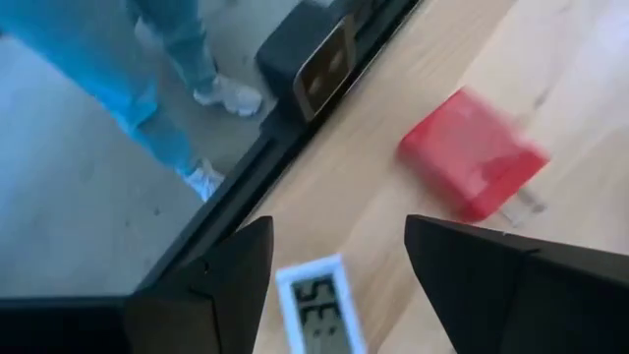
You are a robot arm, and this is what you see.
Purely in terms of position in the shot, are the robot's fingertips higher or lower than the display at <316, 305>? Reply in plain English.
In the shot, the robot's fingertips appear higher than the display at <316, 305>.
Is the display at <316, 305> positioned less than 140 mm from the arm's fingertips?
Yes
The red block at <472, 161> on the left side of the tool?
No
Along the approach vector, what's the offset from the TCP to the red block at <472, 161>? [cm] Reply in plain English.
The approach depth from the fingertips to the red block at <472, 161> is about 5.3 cm.
